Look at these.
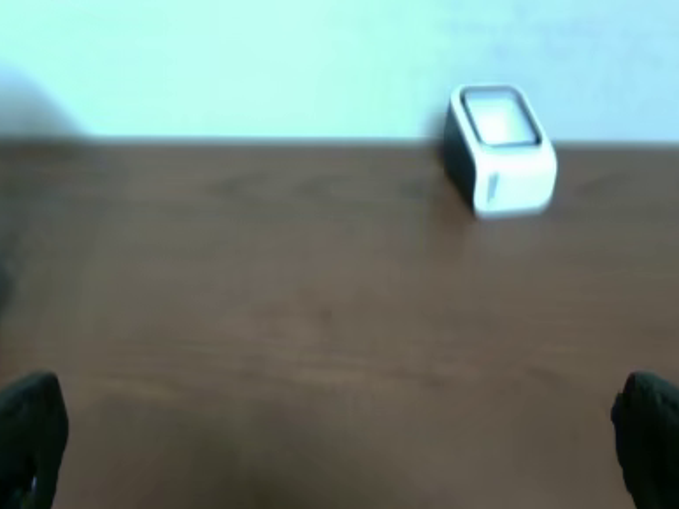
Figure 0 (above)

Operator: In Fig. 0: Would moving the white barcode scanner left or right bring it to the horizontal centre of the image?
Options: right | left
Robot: left
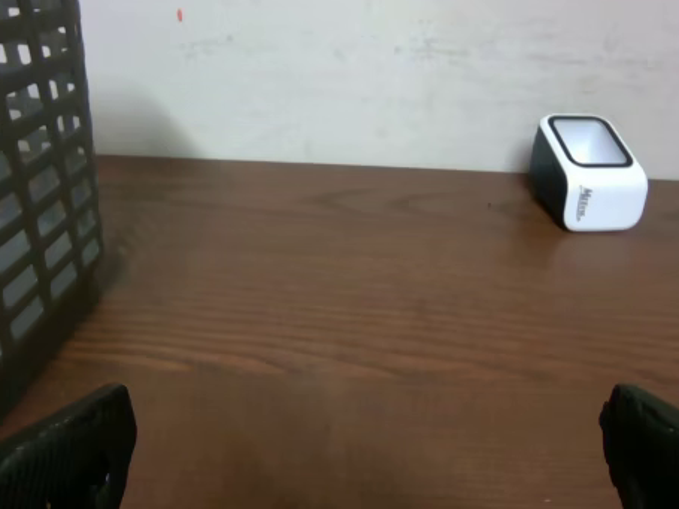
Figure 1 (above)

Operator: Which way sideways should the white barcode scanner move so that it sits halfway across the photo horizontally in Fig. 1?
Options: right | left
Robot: left
